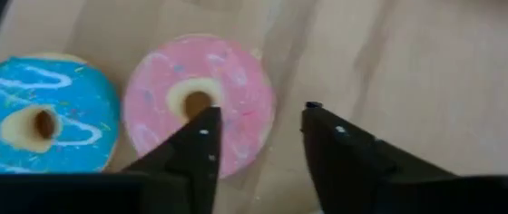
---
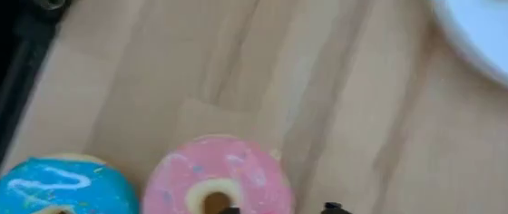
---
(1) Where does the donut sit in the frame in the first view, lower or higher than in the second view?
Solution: higher
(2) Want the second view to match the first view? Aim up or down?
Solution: down
